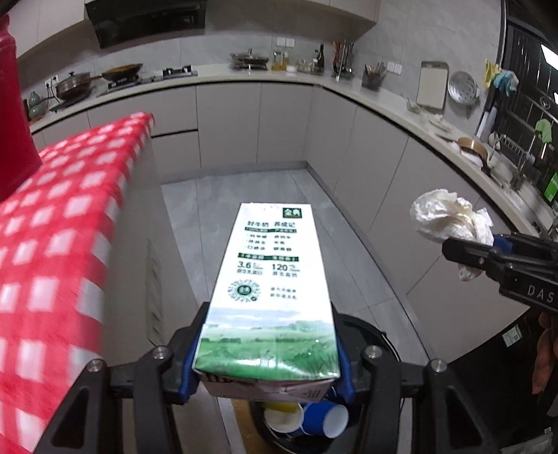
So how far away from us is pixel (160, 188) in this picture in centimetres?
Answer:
Around 52 cm.
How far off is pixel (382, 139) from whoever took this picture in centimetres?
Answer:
Around 106 cm.
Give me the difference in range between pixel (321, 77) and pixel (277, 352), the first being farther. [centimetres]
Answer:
Around 161 cm.
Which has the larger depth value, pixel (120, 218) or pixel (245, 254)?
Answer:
Pixel (120, 218).
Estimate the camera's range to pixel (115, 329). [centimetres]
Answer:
Around 16 cm.
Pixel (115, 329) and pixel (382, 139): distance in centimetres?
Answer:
Around 125 cm.
